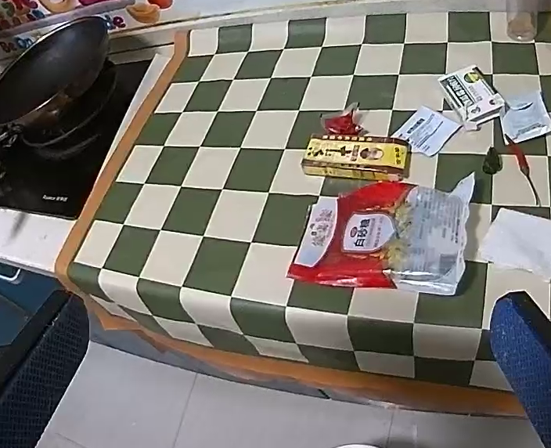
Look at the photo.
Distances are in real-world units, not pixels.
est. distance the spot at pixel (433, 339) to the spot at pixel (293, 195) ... 0.27 m
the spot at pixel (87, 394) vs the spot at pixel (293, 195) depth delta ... 0.82 m
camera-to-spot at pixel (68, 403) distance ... 1.48 m
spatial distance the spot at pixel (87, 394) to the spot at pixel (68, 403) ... 0.09 m
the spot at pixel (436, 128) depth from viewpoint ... 0.63 m
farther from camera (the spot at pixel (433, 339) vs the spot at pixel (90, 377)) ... the spot at pixel (90, 377)
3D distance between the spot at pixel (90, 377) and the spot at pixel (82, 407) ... 0.11 m
